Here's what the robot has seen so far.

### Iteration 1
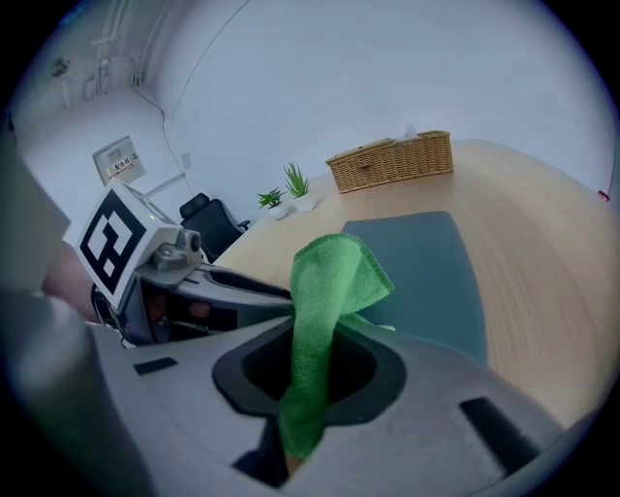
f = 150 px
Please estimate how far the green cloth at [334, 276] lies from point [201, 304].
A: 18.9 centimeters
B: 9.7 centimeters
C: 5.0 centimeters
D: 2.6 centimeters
B
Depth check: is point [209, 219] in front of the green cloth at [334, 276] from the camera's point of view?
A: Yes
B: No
B
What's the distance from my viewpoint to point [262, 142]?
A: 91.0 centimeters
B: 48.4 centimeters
A

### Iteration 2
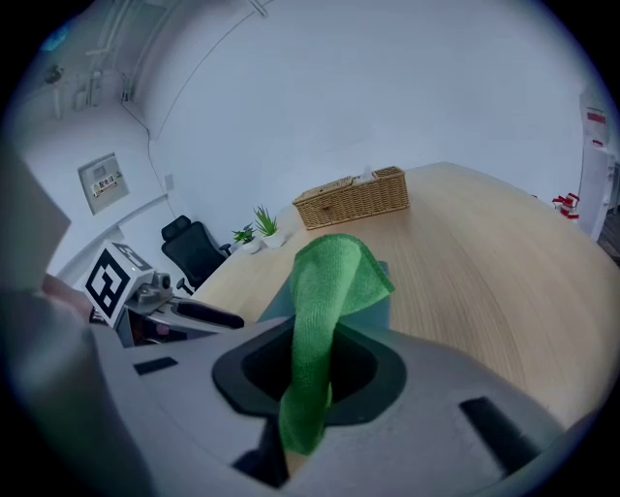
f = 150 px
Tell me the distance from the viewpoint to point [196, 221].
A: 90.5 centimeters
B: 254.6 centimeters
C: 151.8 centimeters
C
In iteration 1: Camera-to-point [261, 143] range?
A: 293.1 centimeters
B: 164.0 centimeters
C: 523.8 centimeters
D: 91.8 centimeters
D
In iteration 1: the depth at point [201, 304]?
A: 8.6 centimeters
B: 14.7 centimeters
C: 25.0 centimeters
A
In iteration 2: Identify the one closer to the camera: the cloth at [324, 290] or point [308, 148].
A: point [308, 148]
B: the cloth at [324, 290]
B
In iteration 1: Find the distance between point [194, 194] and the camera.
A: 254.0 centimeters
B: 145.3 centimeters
B
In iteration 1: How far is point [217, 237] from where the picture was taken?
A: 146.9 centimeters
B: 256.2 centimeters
A
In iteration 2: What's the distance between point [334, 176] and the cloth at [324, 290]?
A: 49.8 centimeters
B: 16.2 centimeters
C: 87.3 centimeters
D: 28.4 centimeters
C
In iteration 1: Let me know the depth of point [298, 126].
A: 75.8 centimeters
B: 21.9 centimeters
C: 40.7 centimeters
A
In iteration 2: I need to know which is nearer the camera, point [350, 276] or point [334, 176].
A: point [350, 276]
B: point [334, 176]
A
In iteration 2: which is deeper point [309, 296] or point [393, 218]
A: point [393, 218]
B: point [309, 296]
A
